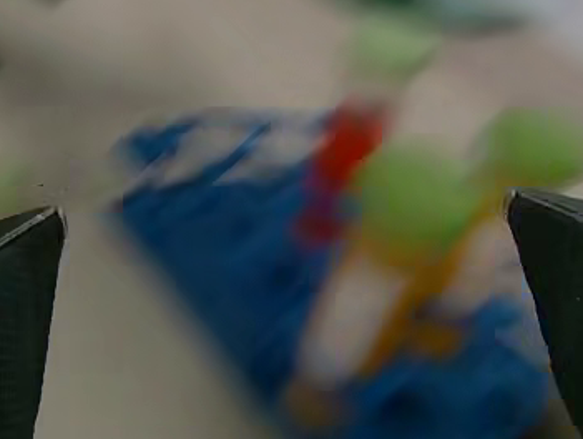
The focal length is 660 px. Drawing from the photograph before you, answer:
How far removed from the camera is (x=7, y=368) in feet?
0.243

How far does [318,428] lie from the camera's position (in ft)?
0.759

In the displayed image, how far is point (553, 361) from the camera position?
9.7 centimetres

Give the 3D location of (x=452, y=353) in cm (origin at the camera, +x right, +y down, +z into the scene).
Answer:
(5.4, 4.5, 23.3)

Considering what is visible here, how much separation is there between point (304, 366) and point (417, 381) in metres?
0.037

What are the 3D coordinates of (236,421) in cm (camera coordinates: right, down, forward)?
(-2.0, 7.3, 24.0)

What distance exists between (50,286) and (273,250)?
0.178 m

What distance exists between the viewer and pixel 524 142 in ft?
0.687

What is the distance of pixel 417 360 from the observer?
22.8 centimetres

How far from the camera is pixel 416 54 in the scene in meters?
0.238

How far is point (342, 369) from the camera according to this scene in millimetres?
217

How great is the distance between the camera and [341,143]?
26.9 cm

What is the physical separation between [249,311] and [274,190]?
7.0 centimetres

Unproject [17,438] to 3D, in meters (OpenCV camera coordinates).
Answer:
(-0.033, 0.026, 0.077)

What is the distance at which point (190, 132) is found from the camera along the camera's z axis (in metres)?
0.295

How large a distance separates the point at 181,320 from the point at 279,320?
4.9 centimetres
